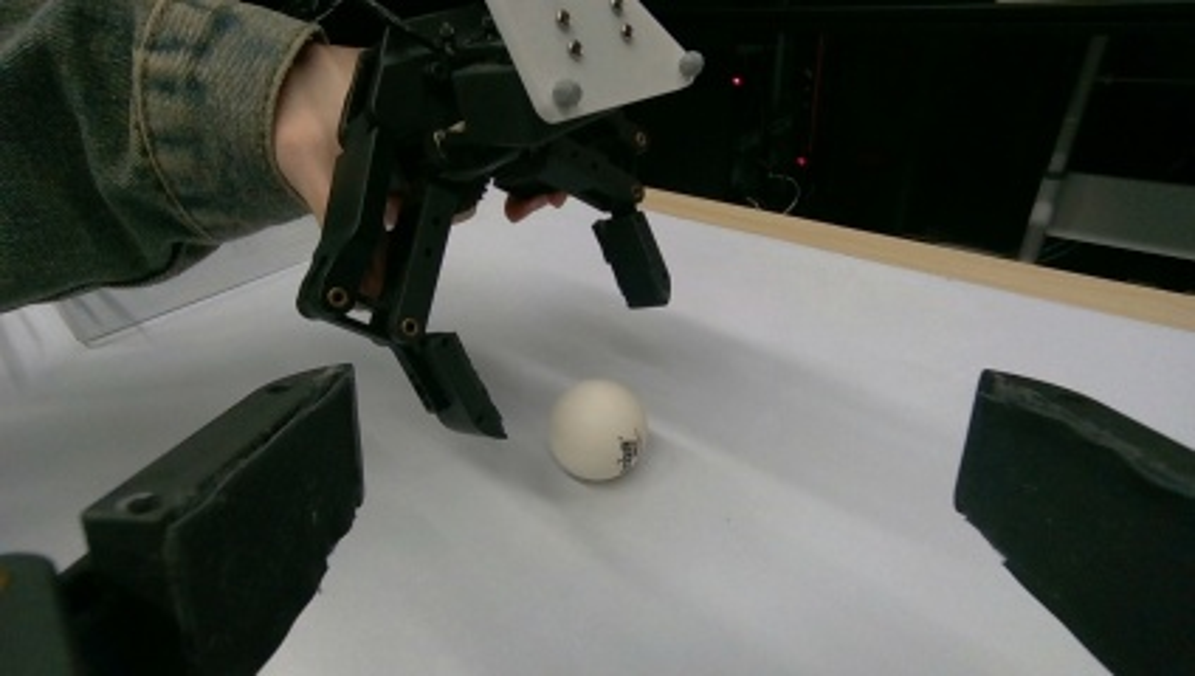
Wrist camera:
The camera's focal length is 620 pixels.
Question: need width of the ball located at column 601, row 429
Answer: 37mm.

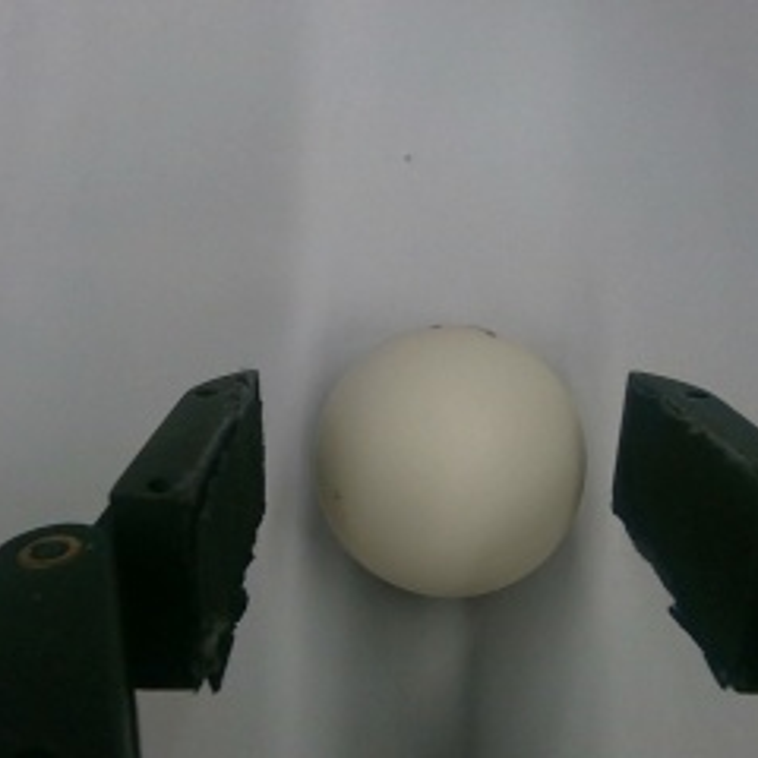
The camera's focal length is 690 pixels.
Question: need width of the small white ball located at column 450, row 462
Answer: 37mm.

